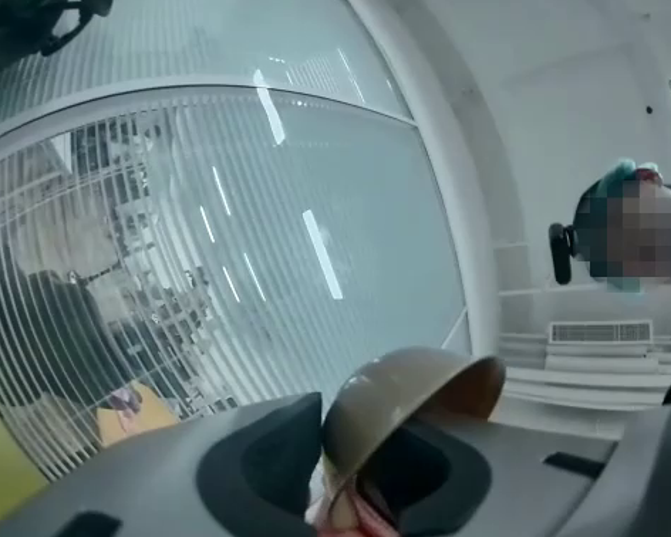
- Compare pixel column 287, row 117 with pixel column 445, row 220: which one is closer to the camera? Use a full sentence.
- Of pixel column 287, row 117 and pixel column 445, row 220, the shallower in depth is pixel column 287, row 117.
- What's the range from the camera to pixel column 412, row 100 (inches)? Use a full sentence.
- Seen from the camera, pixel column 412, row 100 lies at a depth of 38.7 in.
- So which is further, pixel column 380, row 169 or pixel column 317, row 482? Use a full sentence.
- In terms of distance to the camera, between pixel column 380, row 169 and pixel column 317, row 482 the larger belongs to pixel column 380, row 169.
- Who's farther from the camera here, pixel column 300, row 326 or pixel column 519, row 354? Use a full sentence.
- Comparing how far pixel column 300, row 326 and pixel column 519, row 354 are from the camera, the farther is pixel column 519, row 354.
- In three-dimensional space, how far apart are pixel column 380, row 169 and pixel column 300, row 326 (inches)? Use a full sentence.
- Measured in 3D, the distance from pixel column 380, row 169 to pixel column 300, row 326 is 23.0 in.
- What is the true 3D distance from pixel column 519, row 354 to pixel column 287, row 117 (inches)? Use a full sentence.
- distance from pixel column 519, row 354 to pixel column 287, row 117 is roughly 96.9 in
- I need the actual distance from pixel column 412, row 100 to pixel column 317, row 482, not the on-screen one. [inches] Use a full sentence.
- The segment joining pixel column 412, row 100 and pixel column 317, row 482 has a length of 65.0 in.
